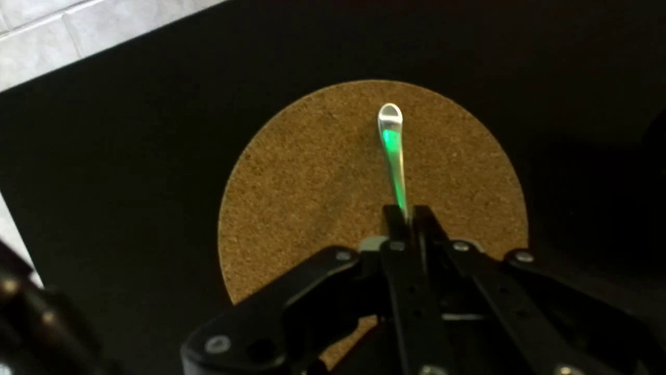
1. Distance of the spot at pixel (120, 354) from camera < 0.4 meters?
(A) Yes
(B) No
(A) Yes
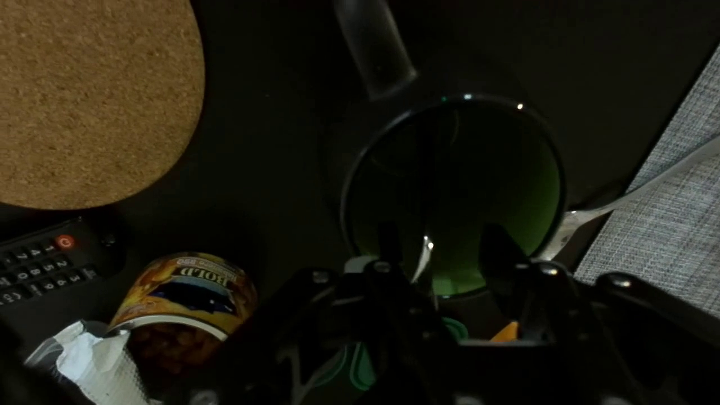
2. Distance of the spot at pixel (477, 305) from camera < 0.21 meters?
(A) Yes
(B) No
(B) No
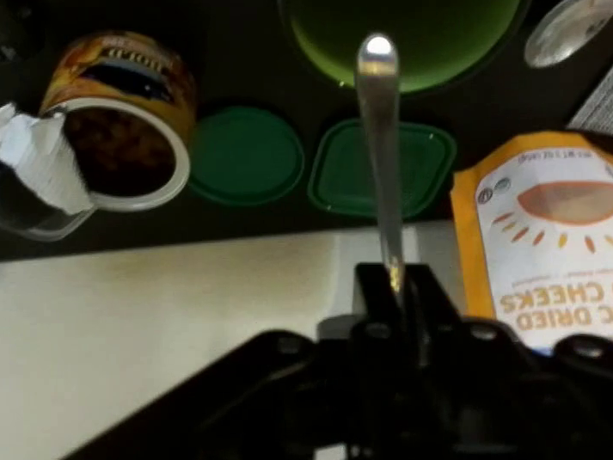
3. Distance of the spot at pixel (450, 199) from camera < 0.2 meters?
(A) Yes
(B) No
(B) No
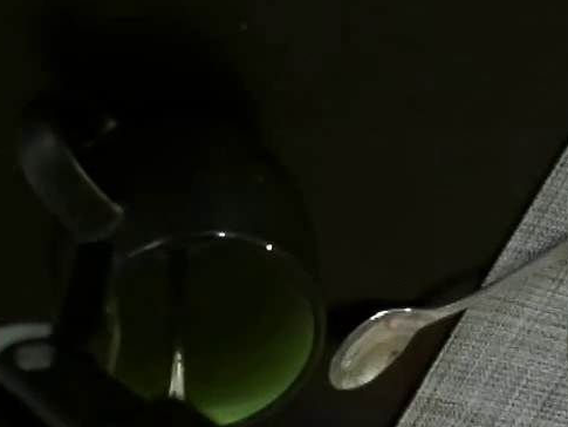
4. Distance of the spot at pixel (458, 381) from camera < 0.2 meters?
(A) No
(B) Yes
(A) No
